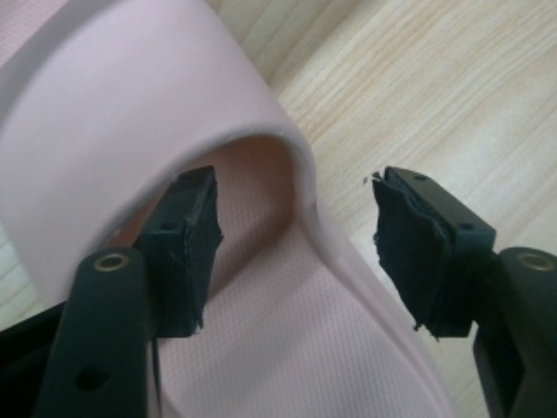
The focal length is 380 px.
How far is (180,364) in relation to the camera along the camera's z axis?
5.57 inches

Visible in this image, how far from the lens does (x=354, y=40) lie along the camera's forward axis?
0.552 feet

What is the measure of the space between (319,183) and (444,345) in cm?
8.6

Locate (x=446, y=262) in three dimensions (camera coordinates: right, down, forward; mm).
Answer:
(34, 11, 77)

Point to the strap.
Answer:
(120,114)

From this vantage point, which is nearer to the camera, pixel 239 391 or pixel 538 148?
pixel 239 391

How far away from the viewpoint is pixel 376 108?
0.166m

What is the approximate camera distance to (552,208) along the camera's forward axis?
168 mm

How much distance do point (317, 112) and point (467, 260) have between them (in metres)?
0.104

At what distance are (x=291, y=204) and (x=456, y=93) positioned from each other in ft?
0.298

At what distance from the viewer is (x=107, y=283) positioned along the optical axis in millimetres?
68

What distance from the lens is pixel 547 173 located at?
0.556 feet

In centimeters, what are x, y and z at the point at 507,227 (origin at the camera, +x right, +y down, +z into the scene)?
(10.0, 0.8, 16.6)

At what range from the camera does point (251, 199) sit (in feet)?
0.512

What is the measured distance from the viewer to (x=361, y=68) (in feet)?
0.549

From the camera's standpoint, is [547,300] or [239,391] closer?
[547,300]

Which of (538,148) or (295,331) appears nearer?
(295,331)

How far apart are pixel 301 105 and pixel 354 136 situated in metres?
0.026
